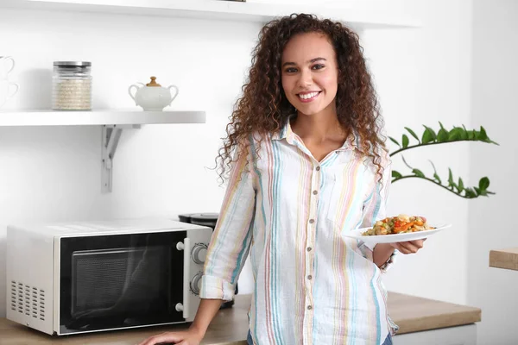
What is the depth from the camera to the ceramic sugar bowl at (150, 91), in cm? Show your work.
Edge pixels: (128, 92), (178, 92)
Real size parallel to the image plane: about 13.7 cm
Apparent size = 178 - 128 = 50 px
Focal length: about 850 px
Distance = focal length * real size / apparent size = 850 * 13.7 / 50 = 232.9 cm
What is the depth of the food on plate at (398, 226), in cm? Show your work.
Edge pixels: (363, 235), (433, 227)
Real size parallel to the image plane: about 15.3 cm
Apparent size = sqrt((433 - 363)^2 + (235 - 227)^2) = 70 px
Distance = focal length * real size / apparent size = 850 * 15.3 / 70 = 185.8 cm
